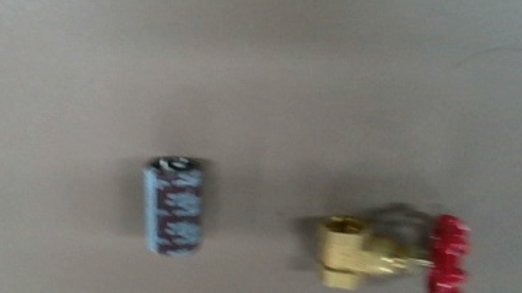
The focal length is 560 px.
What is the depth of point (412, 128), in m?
0.299
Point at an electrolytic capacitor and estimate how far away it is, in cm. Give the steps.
Pixel: (171, 177)
Opposite edges: (173, 157), (173, 256)
Size in the image = 256 - 157 = 99 px
True size: about 5.2 cm
Distance = focal length * true size / size in the image = 560 * 5.2 / 99 = 29.4 cm
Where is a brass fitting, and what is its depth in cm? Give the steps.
Pixel: (351, 254)
Opposite edges: (319, 253), (409, 253)
Size in the image = 409 - 319 = 90 px
True size: about 4.7 cm
Distance = focal length * true size / size in the image = 560 * 4.7 / 90 = 29.2 cm
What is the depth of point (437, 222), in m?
0.296
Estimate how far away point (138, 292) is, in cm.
34.0
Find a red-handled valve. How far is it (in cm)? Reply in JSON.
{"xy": [451, 235], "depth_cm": 28.4}
